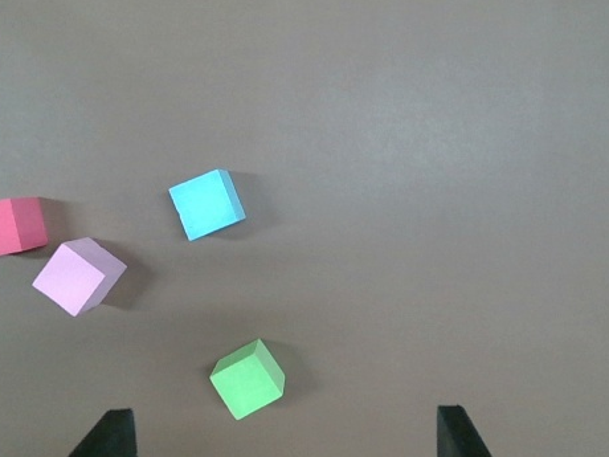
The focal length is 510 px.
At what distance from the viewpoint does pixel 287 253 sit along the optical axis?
2.035ft

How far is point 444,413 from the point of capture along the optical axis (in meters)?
0.142

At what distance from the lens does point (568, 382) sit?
62.2cm

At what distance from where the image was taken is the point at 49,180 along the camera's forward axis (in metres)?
0.623

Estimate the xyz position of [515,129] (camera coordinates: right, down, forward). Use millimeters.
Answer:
(250, -118, 597)

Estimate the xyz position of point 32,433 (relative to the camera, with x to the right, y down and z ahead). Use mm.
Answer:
(-342, 259, 653)

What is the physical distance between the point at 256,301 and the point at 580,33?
0.498 metres

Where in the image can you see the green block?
[246,378]

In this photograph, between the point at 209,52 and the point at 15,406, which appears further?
the point at 15,406

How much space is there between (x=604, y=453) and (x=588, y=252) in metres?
0.259

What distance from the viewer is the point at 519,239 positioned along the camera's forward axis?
1.996ft

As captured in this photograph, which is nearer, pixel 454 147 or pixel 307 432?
pixel 454 147

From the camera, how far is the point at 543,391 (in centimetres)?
62.4

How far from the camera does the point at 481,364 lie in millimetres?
624

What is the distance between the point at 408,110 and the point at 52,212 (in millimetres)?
444

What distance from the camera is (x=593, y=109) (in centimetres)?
59.1

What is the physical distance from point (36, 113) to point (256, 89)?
0.264m
